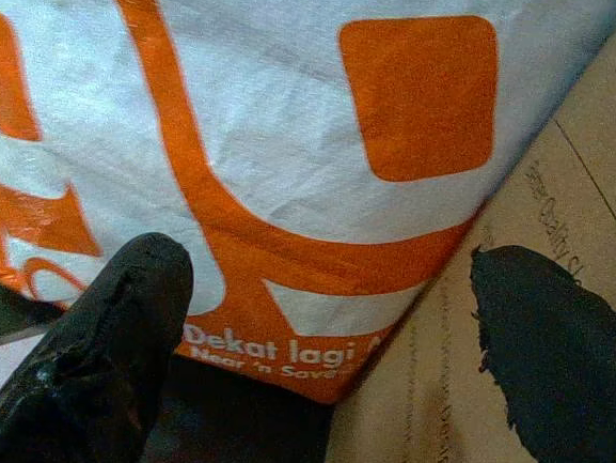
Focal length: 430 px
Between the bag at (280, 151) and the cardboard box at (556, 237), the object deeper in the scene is the bag.
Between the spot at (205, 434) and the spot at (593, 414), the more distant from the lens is the spot at (205, 434).
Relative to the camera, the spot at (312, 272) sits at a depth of 20 cm.
